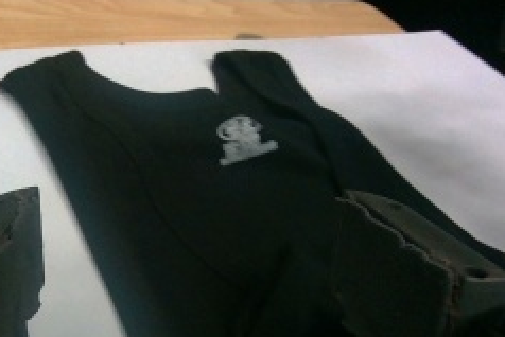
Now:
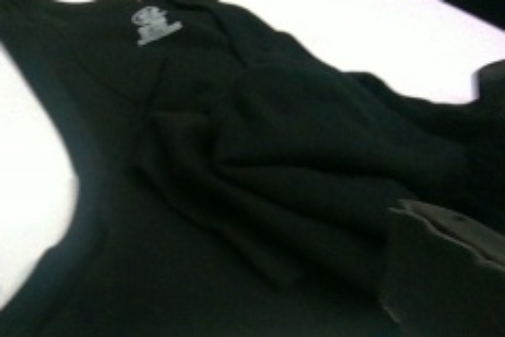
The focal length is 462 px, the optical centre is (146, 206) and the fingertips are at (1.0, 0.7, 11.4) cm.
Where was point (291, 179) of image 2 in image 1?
out of view
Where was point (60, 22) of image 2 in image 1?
[123, 122]
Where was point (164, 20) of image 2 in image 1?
[257, 136]
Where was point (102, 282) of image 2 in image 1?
out of view
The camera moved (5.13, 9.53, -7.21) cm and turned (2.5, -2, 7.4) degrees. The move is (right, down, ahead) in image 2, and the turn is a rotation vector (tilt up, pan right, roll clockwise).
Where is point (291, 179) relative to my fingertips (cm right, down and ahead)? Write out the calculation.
In image 1: out of view, so can't triangulate
Depth by eye: about 18.0 cm
Right of the camera = (x - centre x) * depth / focal length = (291 - 146) * 18.0 / 462 = 5.6 cm
Down from the camera = (y - centre y) * depth / focal length = (179 - 206) * 18.0 / 462 = -1.1 cm
Offset = (right, down, depth) - fingertips = (5.6, -1.1, 18.0) - (1.0, 0.7, 11.4) = (4.6, -1.8, 6.6) cm
Between the fingers? no
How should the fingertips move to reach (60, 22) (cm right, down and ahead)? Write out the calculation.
In image 1: (123, 122)
Lens distortion: small
With the camera's turn undone = (123, 122) rotated by (-2.5, 2, -7.4) degrees = (130, 145)
Disparity in y = 145 - 22 = 123 px
Pixels from centre = 145 - 206 = -61 px
Depth = (focal length * move down - pixels from centre * move ahead) / disparity = (462 * 9.53 - (-61) * (-7.21)) / 123 = (4402.86 - 439.81) / 123 = 3963.05 / 123 = 32.2 cm
Right of the camera = (x - centre x) * depth / focal length = (60 - 146) * 32.2 / 462 = -6.0 cm
Down from the camera = (y - centre y) * depth / focal length = (22 - 206) * 32.2 / 462 = -12.8 cm
Offset = (right, down, depth) - fingertips = (-6.0, -12.8, 32.2) - (1.0, 0.7, 11.4) = (-7.0, -13.5, 20.8) cm
Between the fingers? no
